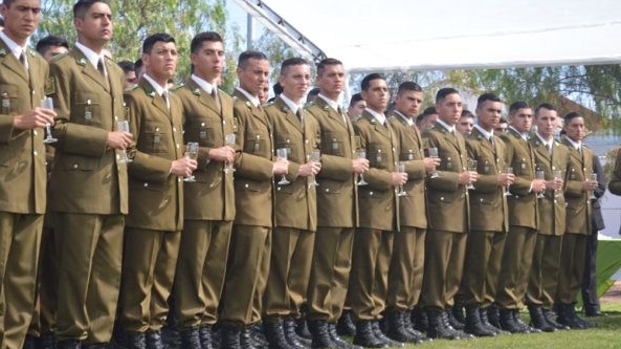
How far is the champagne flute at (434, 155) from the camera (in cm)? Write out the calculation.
Edge pixels: (433, 146), (437, 176)
Real span ≈ 20.0 cm
Span in pixels = √((437 - 433)² + (176 - 146)²) = 30 px
Focal length ≈ 1830 px
Distance = focal length × real span / span in pixels = 1830 × 20.0 / 30 = 1220.0 cm
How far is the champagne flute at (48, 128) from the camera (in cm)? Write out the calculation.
Edge pixels: (46, 96), (50, 144)
Real span ≈ 21.0 cm
Span in pixels = √((50 - 46)² + (144 - 96)²) = 48 px
Distance = focal length × real span / span in pixels = 1830 × 21.0 / 48 = 800.6 cm
